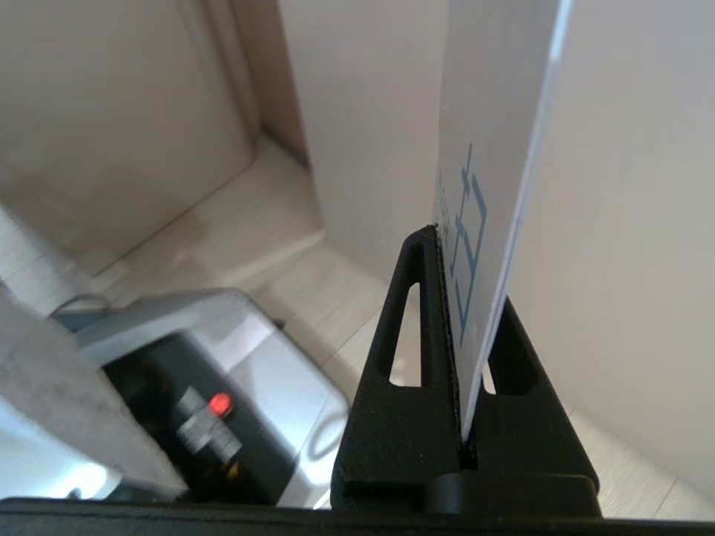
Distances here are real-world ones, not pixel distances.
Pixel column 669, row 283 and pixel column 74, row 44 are 32 inches apart.
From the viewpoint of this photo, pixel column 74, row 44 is 27 inches away.
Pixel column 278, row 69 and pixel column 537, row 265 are 25 inches apart.
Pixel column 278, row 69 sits 35 inches from the camera.
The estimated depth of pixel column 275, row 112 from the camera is 40 inches.
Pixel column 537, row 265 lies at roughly 21 inches from the camera.
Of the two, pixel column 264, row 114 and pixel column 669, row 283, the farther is pixel column 264, row 114.
